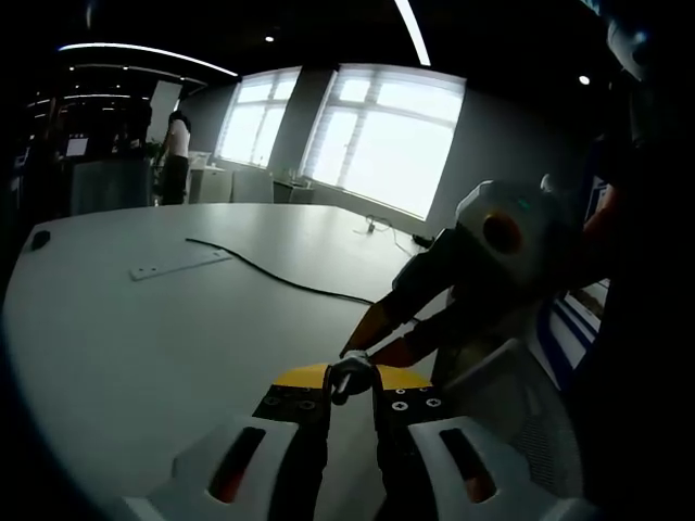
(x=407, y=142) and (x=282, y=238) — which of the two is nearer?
(x=282, y=238)

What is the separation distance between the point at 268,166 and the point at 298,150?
0.626 meters

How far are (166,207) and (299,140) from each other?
2640mm

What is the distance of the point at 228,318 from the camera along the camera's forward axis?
363mm

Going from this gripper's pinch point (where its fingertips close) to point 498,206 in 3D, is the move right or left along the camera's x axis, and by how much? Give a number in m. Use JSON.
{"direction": "right", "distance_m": 0.083}

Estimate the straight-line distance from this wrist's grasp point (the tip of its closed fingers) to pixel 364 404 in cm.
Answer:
23.0

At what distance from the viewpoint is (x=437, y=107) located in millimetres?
2029

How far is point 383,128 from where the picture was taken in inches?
93.82

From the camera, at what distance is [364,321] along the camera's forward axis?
6.22 inches

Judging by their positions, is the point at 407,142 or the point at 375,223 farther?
the point at 407,142

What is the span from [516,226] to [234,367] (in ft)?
1.171

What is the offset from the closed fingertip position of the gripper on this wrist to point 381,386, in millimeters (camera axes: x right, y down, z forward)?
(9, -5, -28)

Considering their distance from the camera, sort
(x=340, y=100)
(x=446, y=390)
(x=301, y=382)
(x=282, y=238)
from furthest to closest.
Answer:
(x=340, y=100) → (x=282, y=238) → (x=446, y=390) → (x=301, y=382)

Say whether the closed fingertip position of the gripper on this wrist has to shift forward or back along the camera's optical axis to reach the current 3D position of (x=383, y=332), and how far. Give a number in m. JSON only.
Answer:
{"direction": "forward", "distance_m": 0.038}

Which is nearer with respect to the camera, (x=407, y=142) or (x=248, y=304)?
(x=248, y=304)

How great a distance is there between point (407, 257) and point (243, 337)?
3.202 ft

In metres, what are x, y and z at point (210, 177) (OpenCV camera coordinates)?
(-2.212, -1.334, 2.933)

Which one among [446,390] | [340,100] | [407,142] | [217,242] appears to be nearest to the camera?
[446,390]

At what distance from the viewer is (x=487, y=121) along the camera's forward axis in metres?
1.745

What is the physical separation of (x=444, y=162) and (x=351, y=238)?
1.659 meters

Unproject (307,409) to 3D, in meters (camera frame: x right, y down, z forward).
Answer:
(-0.015, 0.051, 0.067)

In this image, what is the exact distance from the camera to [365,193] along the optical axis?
2635 mm

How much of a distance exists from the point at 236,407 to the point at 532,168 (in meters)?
2.639

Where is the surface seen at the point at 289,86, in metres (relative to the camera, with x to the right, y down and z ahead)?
(-1.041, -2.961, 2.923)

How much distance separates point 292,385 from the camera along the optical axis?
0.083 metres

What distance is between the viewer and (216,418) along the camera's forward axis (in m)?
0.191

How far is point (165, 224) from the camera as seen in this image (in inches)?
24.28
